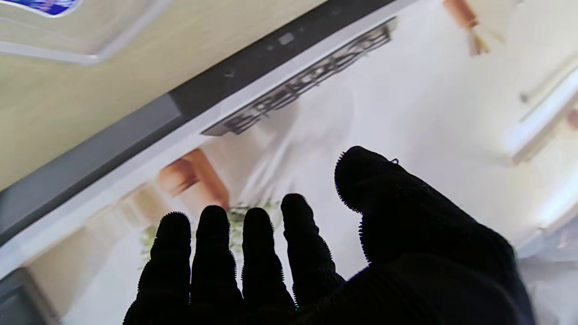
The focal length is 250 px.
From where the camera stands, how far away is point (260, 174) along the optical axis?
1.742ft

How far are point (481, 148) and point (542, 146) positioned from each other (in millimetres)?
159

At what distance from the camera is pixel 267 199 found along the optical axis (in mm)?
529

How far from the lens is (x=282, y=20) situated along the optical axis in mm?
466

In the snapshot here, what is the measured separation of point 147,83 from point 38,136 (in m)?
0.18

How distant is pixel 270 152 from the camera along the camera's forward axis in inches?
20.90

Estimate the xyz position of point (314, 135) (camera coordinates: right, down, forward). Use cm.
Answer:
(7.5, -6.3, 53.9)

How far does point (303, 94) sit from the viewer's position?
530 mm

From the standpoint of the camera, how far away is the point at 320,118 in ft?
1.76

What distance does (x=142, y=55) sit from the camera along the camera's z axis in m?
0.32

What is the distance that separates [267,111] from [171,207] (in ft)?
0.93

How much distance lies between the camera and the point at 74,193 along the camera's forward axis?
0.49 m

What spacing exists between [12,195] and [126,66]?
42.6cm

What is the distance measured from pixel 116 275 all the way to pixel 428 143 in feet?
2.41

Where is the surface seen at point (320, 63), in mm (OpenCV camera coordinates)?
(87, -218, 534)

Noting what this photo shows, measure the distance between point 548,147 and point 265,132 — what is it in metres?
0.68

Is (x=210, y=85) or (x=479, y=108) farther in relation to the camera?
(x=479, y=108)

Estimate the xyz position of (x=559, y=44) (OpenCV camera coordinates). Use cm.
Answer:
(67.5, -29.0, 57.9)

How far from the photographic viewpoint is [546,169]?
583 mm

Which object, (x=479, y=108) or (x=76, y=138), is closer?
(x=76, y=138)
